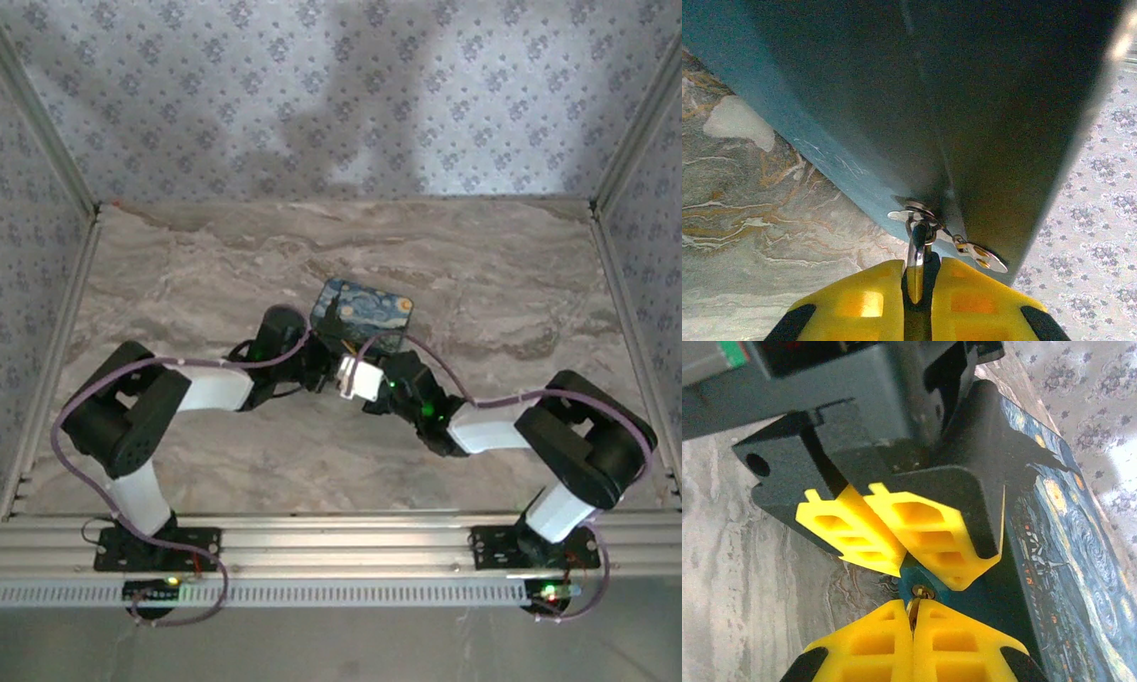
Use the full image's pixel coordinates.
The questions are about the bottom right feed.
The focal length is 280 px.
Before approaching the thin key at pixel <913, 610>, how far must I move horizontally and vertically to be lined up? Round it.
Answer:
Left by 0 centimeters and up by 1 centimeter.
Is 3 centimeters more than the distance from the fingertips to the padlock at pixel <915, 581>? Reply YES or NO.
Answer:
YES.
